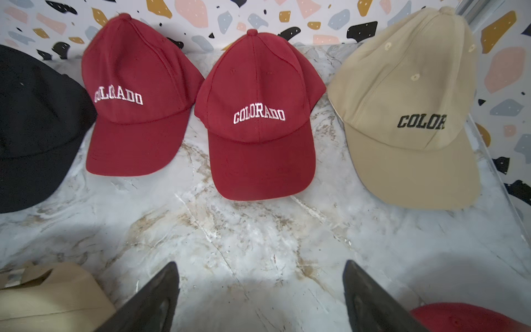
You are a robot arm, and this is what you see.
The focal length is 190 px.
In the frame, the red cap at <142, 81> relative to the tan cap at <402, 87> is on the left.
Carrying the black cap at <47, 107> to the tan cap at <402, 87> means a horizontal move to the right in the frame.
